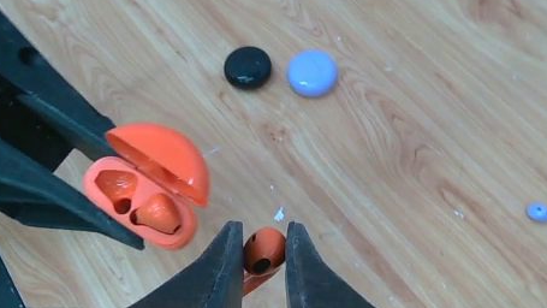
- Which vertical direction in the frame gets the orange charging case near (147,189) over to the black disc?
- Up
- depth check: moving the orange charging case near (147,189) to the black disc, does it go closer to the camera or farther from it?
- Farther
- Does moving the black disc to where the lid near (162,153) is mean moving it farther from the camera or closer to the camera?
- Closer
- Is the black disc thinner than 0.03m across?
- Nope
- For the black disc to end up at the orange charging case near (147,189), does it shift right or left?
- Left
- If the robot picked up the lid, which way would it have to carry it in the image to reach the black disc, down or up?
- Up
